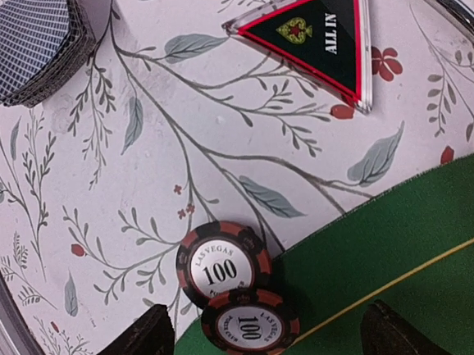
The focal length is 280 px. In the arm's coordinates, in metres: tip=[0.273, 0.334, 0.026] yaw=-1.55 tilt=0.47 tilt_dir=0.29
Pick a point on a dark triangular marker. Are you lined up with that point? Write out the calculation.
Dark triangular marker: pixel (320, 30)
Going straight down, the gripper lands at: (268, 314)
Gap right in the image ~ 0.023 m
Gap up in the image ~ 0.111 m
Image right, in the arm's axes = (cos(yaw), sin(yaw)) = (cos(-1.55), sin(-1.55)) = (0.021, -1.000)
Image up, in the arm's axes = (-sin(yaw), cos(yaw)) = (1.000, 0.021)
Move = gap right * image right + gap up * image up = 0.023 * (0.021, -1.000) + 0.111 * (1.000, 0.021) = (0.111, -0.021) m
Goal = tip + move = (0.273, 0.334) + (0.111, -0.021) = (0.384, 0.313) m
Length of the move = sqrt(0.111**2 + (-0.021)**2) = 0.113 m
Lined up (within 0.02 m)? 0.113 >= 0.02, so no
